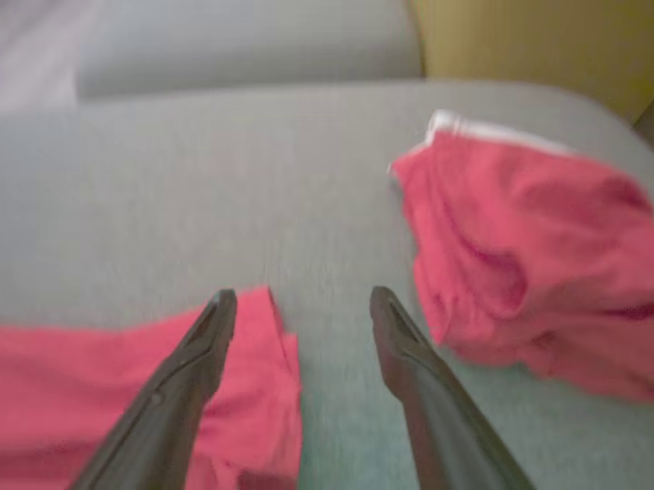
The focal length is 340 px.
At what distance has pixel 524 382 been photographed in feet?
0.582

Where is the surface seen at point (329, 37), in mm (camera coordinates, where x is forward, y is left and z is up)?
(498, -2, 294)

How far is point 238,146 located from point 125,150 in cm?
9.8

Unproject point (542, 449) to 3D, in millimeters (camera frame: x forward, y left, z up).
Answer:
(161, -105, -99)

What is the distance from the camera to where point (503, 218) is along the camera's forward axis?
166mm

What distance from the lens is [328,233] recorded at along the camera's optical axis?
0.742ft

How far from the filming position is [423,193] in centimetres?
21.5

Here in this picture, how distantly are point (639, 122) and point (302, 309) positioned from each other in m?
0.617

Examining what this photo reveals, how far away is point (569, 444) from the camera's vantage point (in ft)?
0.533

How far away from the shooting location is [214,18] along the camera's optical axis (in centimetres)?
50.8

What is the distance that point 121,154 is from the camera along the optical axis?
0.903 feet

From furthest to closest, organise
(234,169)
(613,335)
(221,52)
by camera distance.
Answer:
(221,52), (234,169), (613,335)

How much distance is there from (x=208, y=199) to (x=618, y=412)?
10.76 inches

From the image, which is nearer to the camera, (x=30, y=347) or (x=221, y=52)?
(x=30, y=347)

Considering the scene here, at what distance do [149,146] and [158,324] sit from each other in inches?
6.90

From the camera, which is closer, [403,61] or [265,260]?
[265,260]

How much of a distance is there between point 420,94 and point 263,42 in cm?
26.8

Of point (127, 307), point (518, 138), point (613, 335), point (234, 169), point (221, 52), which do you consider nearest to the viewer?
point (613, 335)

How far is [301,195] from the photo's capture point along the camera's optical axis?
0.247 m

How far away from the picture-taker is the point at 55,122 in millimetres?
314

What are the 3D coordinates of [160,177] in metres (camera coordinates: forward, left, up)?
(0.255, 0.130, 0.053)

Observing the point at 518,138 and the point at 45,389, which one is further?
the point at 518,138

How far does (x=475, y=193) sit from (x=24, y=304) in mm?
273
